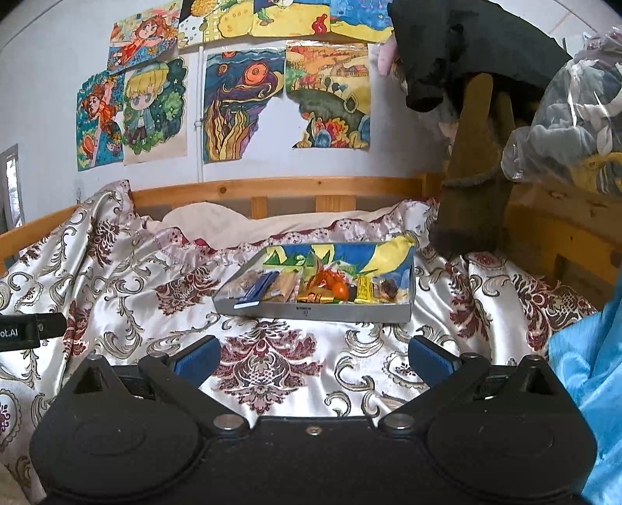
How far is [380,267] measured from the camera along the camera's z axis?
599 mm

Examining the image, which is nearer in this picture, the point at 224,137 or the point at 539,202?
the point at 539,202

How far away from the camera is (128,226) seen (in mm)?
671

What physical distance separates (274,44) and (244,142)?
0.347 meters

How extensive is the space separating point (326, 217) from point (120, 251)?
56.3cm

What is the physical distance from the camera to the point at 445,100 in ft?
1.639

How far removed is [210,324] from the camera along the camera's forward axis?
0.489 metres

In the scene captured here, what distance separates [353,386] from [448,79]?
56.5 centimetres

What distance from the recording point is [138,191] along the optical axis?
2.624 ft

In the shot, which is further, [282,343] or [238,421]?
[282,343]

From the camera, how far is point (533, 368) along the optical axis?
0.068 meters

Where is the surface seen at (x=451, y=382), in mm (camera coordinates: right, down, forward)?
(38, 32, 70)

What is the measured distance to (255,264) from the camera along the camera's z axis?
2.218ft

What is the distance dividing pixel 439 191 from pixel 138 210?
95.5 centimetres

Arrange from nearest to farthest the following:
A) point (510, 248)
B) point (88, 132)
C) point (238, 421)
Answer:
point (238, 421), point (510, 248), point (88, 132)

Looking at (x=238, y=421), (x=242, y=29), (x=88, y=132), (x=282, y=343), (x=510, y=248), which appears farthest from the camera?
(x=88, y=132)

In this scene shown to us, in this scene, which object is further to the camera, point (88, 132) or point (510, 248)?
point (88, 132)

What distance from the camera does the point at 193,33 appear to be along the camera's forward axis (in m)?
0.656

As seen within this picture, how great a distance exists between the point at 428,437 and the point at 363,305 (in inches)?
15.13

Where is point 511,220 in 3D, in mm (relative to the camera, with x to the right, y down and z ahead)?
(391, -95, 478)

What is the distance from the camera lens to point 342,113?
2.635ft

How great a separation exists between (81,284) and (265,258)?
0.441 m

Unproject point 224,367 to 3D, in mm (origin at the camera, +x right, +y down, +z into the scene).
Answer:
(-123, 137, 369)
